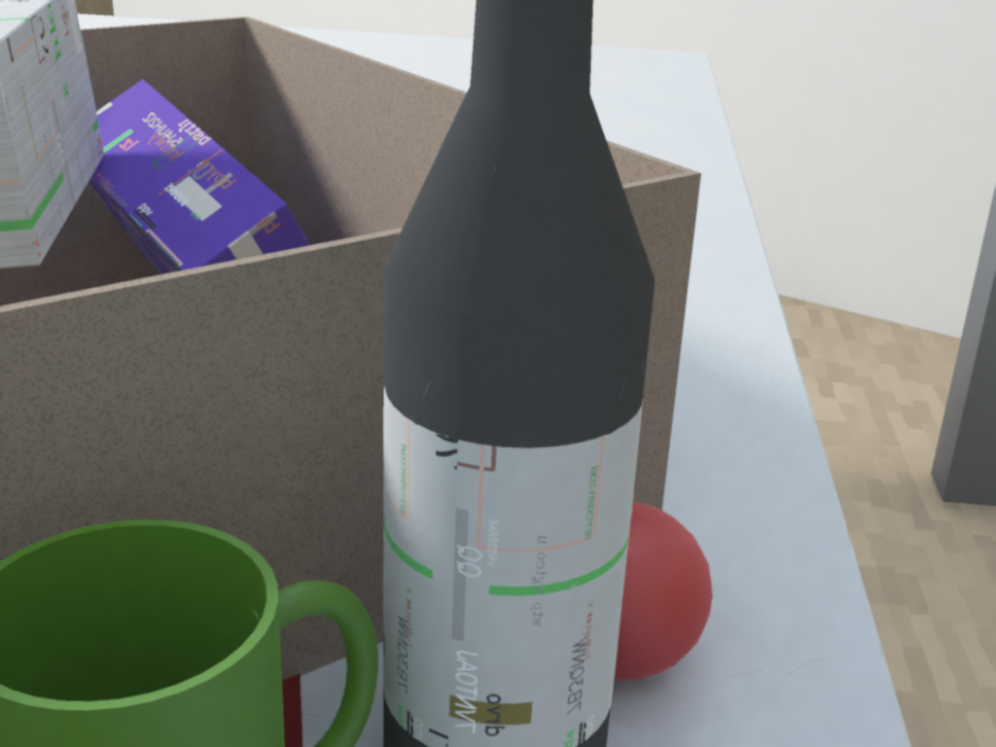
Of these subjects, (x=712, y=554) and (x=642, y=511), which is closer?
(x=642, y=511)

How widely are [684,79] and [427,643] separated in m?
1.228

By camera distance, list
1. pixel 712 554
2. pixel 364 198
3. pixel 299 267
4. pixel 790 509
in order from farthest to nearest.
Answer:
pixel 364 198, pixel 790 509, pixel 712 554, pixel 299 267

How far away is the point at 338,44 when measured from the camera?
159.1cm

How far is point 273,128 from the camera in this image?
784mm

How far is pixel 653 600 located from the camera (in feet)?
1.446

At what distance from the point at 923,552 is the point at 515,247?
192.0cm

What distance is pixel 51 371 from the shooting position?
361 millimetres

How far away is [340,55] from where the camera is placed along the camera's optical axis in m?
0.698

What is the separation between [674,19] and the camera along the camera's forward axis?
3.013 meters

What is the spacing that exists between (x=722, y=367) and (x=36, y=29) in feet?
1.371

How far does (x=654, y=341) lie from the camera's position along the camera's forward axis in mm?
524

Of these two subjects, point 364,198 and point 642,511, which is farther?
point 364,198

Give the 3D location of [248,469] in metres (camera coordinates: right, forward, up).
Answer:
(-0.085, 0.418, -0.033)

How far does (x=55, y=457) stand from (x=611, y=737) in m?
0.217

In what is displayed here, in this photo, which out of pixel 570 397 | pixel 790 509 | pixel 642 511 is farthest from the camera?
pixel 790 509

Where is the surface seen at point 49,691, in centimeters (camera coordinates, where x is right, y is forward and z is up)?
(-13.2, 36.2, -9.3)

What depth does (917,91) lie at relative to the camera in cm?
276.7

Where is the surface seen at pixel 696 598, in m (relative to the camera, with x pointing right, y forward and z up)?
(0.073, 0.451, -0.082)

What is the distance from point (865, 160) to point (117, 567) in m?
2.761

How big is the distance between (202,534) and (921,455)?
2215mm

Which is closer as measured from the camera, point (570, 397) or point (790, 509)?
point (570, 397)

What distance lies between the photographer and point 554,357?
318 mm
